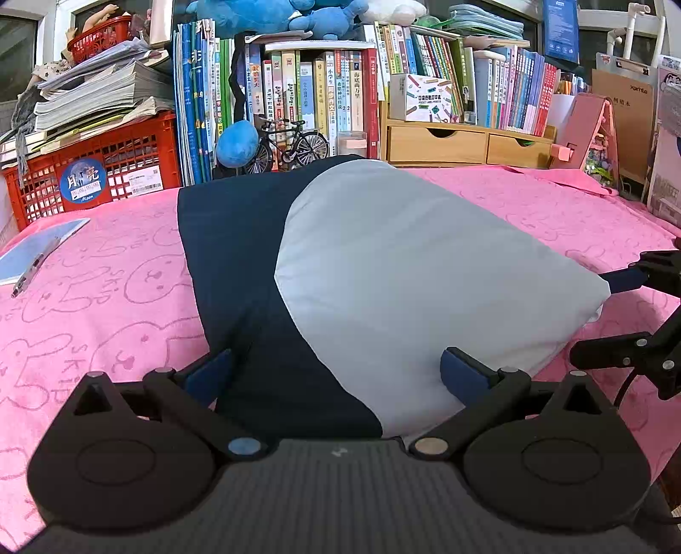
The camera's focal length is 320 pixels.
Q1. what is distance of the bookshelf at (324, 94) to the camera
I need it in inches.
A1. 20.2 in.

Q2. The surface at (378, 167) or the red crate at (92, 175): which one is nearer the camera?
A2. The surface at (378, 167).

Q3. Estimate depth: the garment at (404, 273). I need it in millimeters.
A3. 170 mm.

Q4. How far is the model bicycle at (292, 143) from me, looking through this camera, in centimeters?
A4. 52.6 cm.

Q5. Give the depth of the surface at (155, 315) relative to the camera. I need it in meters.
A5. 0.191 m.

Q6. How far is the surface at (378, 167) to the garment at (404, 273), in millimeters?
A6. 127 mm.

